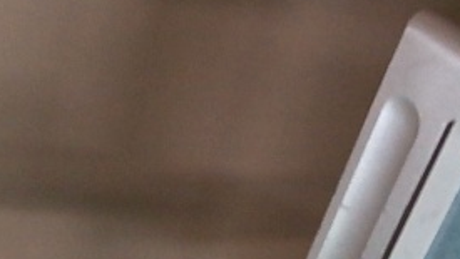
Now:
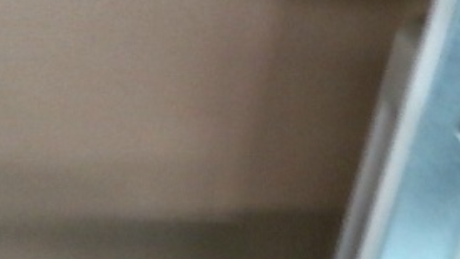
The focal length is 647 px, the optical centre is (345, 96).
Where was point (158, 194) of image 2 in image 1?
[85, 85]
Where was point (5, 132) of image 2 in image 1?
out of view
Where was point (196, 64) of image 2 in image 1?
out of view
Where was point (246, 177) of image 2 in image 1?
[167, 78]
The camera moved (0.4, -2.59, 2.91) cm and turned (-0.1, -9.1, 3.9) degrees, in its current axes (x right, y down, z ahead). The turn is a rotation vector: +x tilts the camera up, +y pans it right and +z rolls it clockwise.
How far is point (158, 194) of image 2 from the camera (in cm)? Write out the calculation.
In image 1: (85, 85)
Lens distortion: small
Corrected for the turn = (85, 85) rotated by (0.1, 9.1, -3.9) degrees = (198, 98)
Disparity in y = 98 − 194 = -96 px
Pixels from centre = 98 − 96 = 2 px
Depth = (focal length × move down − pixels from centre × move ahead) ÷ disparity = (647 × (-2.59) − 2 × 2.91) ÷ (-96) = (-1675.73 − 5.82) ÷ (-96) = -1681.55 ÷ (-96) = 17.5 cm
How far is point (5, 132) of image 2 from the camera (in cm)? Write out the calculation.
In image 1: out of view, so can't triangulate
Estimated depth ≈ 15.4 cm
